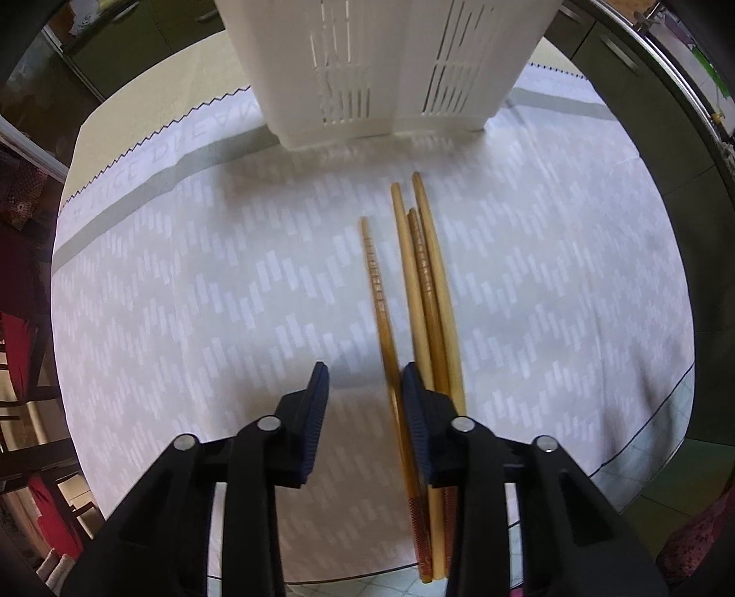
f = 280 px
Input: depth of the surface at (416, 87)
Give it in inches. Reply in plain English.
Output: The surface at (416, 87) appears at a camera distance of 4.2 inches.
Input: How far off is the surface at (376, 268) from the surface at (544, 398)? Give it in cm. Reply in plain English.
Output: The surface at (544, 398) and the surface at (376, 268) sit about 11.9 centimetres from each other.
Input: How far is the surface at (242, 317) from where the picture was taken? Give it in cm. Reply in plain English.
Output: The camera sees the surface at (242, 317) at a depth of 13.4 centimetres.
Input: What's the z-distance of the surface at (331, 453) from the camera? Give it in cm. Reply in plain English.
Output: The surface at (331, 453) appears at a camera distance of 12.5 centimetres.
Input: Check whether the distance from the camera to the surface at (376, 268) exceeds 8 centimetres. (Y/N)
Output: Y
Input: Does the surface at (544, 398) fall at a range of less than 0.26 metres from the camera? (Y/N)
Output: Y
